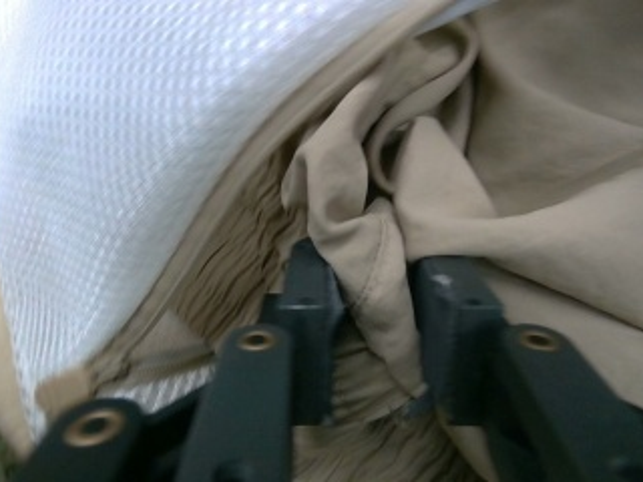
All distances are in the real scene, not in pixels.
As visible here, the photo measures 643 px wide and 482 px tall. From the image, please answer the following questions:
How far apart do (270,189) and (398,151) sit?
30 mm

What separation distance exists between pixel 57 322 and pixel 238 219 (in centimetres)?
6.9

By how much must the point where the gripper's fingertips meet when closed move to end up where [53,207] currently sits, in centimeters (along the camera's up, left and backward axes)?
(1.6, 8.9, -1.2)

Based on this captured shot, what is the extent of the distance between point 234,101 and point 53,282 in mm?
85

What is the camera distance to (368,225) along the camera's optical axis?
8.7 centimetres

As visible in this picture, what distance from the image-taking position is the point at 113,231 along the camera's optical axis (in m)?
0.101

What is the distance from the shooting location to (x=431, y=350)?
81 millimetres

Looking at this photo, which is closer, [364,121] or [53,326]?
[364,121]

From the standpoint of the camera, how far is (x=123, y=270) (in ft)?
0.331

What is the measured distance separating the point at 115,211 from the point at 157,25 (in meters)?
0.041

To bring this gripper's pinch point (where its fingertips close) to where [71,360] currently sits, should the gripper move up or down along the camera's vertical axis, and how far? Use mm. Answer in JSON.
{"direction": "down", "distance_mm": 25}

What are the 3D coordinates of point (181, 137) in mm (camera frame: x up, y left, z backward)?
(21, 28, -88)

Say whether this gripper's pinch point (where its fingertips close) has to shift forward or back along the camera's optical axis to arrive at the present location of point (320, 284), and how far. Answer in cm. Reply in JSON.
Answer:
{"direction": "back", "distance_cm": 3.1}

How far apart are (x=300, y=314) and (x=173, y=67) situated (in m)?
0.056

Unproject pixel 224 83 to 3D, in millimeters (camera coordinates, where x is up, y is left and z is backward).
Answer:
(30, 18, -83)

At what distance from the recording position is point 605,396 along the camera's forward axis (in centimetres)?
5.5

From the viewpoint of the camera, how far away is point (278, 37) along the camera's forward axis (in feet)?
0.260

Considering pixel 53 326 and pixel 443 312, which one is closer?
pixel 443 312

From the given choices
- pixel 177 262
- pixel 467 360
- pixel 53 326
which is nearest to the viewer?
pixel 467 360

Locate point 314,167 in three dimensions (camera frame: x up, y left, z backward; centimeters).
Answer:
(1.4, 0.1, -8.3)

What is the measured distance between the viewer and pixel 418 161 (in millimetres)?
94

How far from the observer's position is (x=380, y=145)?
0.311 ft

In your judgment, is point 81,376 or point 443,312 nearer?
point 443,312

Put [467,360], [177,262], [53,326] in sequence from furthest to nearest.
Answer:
1. [53,326]
2. [177,262]
3. [467,360]

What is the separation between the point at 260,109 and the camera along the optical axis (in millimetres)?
83

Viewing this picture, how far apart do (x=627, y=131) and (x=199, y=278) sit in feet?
0.403

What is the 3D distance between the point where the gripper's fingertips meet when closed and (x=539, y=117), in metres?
0.065
